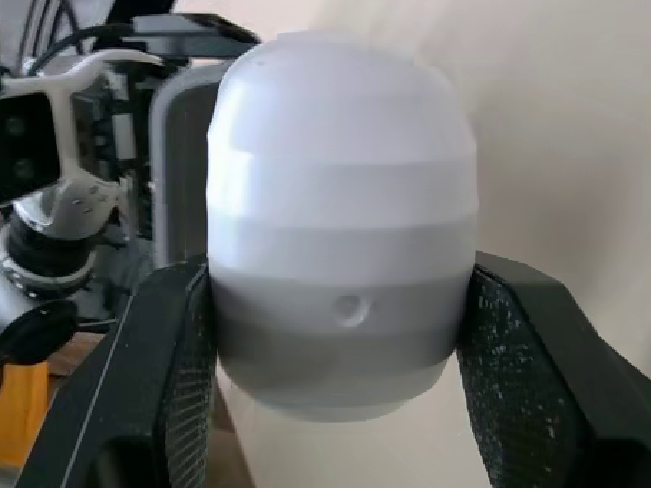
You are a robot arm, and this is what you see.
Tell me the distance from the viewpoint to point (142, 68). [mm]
221 millimetres

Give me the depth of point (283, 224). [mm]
79 millimetres

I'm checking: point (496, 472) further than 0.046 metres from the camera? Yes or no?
Yes

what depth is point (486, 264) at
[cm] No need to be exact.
9 centimetres

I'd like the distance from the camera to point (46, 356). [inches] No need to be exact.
15 inches

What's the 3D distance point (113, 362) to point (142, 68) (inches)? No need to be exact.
7 inches

